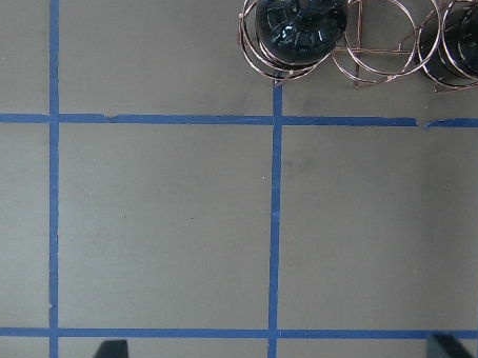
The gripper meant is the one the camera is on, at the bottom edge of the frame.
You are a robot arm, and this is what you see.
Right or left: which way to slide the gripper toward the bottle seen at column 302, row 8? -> right
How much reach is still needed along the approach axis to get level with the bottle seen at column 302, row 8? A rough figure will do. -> about 7 inches
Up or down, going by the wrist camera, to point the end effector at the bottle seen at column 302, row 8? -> up
